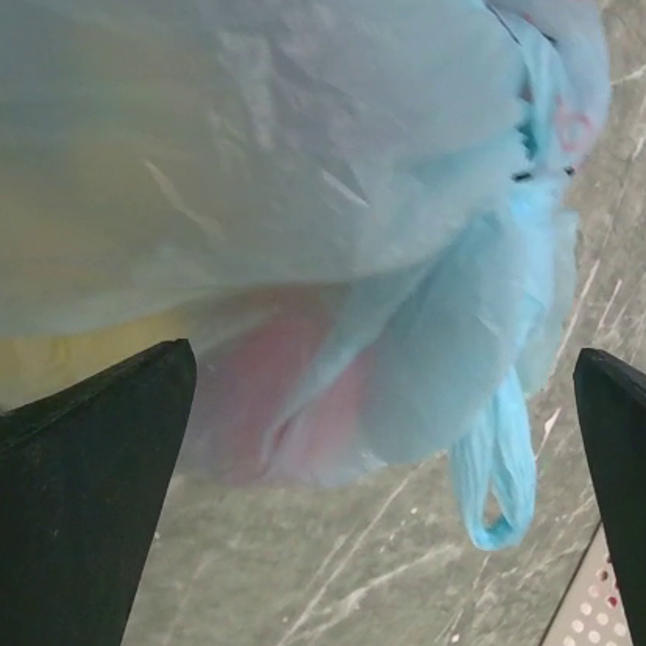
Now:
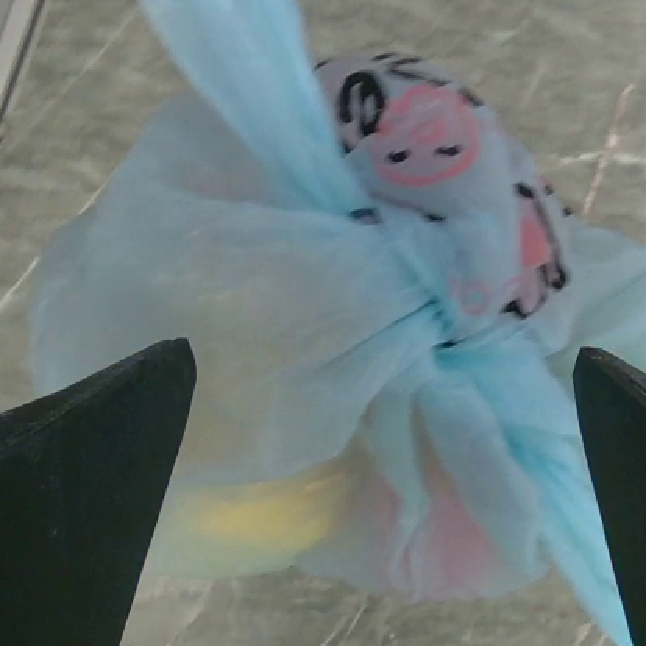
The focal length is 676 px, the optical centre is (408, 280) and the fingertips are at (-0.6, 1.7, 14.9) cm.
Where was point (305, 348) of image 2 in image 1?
[442, 129]
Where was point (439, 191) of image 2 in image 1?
[554, 7]
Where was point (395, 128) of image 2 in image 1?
out of view
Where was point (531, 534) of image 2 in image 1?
[466, 424]
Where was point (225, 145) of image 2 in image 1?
out of view
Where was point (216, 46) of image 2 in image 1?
out of view
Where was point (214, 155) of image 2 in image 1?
out of view
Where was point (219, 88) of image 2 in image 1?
out of view
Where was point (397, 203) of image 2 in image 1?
[499, 6]
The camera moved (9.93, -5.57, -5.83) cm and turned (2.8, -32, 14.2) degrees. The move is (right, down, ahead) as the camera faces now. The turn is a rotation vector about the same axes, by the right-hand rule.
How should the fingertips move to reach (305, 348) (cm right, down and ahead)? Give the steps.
In image 1: (442, 129)
Lens distortion: small
Corrected for the turn = (442, 129) rotated by (-2.8, 32, -14.2) degrees = (825, 80)
Parallax in x = 825 - 305 = 520 px
Pixels from centre = 825 - 408 = 417 px
Depth = (focal length * move right - pixels from centre * move ahead) / parallax = (676 * 9.93 - 417 * (-5.83)) / 520 = (6712.68 - (-2431.11)) / 520 = 9143.79 / 520 = 17.6 cm
Right of the camera = (x - centre x) * depth / focal length = (305 - 408) * 17.6 / 676 = -2.7 cm
Down from the camera = (y - centre y) * depth / focal length = (348 - 280) * 17.6 / 676 = 1.8 cm
From the fingertips = (right, down, depth) - fingertips = (-2.7, 1.8, 17.6) - (-0.6, 1.7, 14.9) = (-2.1, 0.1, 2.7) cm
Between the fingers? no
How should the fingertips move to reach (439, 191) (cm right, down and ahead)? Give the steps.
In image 1: (554, 7)
Lens distortion: small
Corrected for the turn = (554, 7) rotated by (-2.8, 32, -14.2) degrees = (943, -123)
Parallax in x = 943 - 439 = 504 px
Pixels from centre = 943 - 408 = 535 px
Depth = (focal length * move right - pixels from centre * move ahead) / parallax = (676 * 9.93 - 535 * (-5.83)) / 504 = (6712.68 - (-3119.05)) / 504 = 9831.73 / 504 = 19.5 cm
Right of the camera = (x - centre x) * depth / focal length = (439 - 408) * 19.5 / 676 = 0.9 cm
Down from the camera = (y - centre y) * depth / focal length = (191 - 280) * 19.5 / 676 = -2.6 cm
From the fingertips = (right, down, depth) - fingertips = (0.9, -2.6, 19.5) - (-0.6, 1.7, 14.9) = (1.5, -4.3, 4.6) cm
Between the fingers? no
